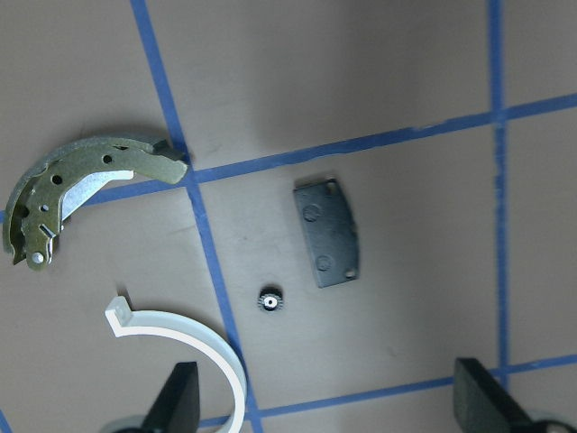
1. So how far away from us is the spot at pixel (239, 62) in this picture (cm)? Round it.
I'd say 30 centimetres.
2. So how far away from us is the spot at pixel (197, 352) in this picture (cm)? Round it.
I'd say 38 centimetres.
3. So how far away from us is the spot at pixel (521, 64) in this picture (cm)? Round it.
I'd say 30 centimetres.
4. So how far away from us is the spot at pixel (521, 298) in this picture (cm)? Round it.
I'd say 37 centimetres.
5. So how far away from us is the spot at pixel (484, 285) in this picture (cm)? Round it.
I'd say 36 centimetres.
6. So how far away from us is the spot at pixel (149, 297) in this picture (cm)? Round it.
I'd say 36 centimetres.
